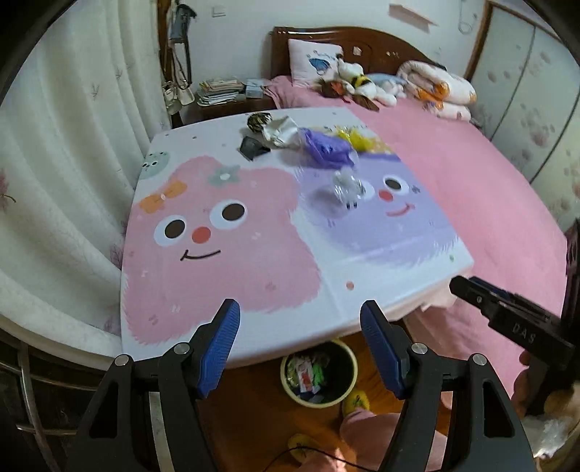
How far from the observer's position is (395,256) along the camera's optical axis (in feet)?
1.251

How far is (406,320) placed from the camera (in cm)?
67.1

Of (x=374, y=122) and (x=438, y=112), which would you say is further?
(x=438, y=112)

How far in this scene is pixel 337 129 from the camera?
2.053 ft

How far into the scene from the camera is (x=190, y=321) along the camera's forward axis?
30.0cm

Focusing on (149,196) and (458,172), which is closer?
(149,196)

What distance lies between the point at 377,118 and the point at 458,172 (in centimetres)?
54.9

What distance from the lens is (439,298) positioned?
45.1 cm

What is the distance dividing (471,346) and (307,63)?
1.862m

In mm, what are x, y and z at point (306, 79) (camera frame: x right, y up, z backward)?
(75, 1213, -1283)

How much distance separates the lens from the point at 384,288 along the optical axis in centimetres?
35.1

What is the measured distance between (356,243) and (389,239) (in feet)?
0.230

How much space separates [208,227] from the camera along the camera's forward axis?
1.284 ft

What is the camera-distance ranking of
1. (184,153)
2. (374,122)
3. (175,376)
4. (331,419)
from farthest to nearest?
(374,122), (331,419), (184,153), (175,376)

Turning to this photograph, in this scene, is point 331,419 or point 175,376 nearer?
point 175,376

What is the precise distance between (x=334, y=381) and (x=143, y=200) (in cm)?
82.7

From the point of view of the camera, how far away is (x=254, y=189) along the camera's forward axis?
45.1cm

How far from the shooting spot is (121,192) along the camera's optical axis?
478mm

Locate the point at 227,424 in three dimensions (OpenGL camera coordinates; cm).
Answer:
(-28.1, -72.0, -68.5)

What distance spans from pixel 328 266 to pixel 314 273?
2.8 cm

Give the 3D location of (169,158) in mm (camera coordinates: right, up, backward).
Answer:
(-342, 243, -504)

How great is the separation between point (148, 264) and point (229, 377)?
2.279ft

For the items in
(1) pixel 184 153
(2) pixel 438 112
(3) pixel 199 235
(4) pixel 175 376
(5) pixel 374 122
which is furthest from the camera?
(2) pixel 438 112
